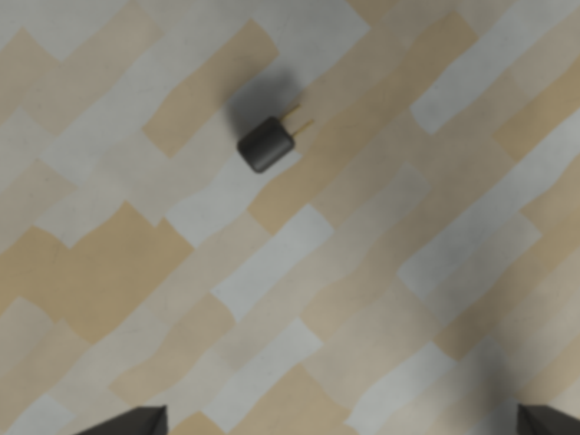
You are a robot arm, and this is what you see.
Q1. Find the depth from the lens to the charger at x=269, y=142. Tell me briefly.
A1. Maybe 446 millimeters.

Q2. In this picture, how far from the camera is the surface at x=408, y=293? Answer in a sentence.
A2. The depth is 513 millimeters.

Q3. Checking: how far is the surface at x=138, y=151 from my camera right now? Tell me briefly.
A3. 464 millimeters from the camera.

